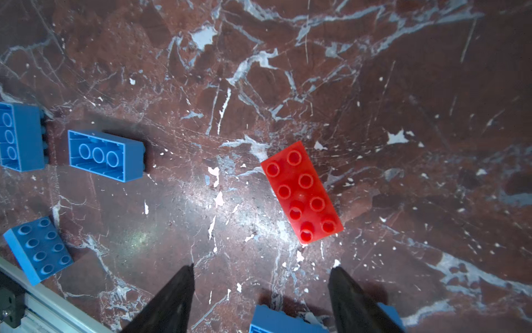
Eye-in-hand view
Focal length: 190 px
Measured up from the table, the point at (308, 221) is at 0.8 in.
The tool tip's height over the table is 2.6 in.
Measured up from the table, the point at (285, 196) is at 0.9 in.
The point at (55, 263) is 0.6 in above the table.
